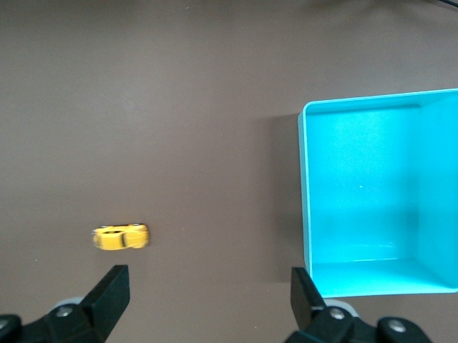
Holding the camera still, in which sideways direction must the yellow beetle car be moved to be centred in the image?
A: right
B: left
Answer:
A
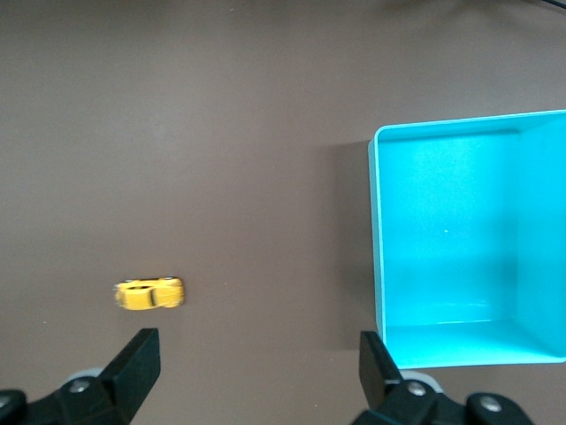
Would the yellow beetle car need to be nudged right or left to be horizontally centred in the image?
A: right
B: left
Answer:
A
